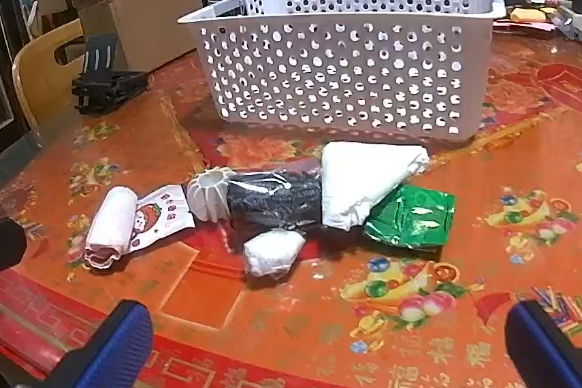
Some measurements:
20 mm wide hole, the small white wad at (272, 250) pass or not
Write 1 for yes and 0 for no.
0
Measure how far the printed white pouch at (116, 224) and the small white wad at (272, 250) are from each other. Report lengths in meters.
Approx. 0.126 m
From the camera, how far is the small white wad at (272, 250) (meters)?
Approx. 0.248 m
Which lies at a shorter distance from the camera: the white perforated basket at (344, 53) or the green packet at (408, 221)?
The green packet
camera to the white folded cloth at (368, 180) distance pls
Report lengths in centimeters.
Approx. 27.3 cm
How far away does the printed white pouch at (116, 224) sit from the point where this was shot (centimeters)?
Approx. 27.8 cm
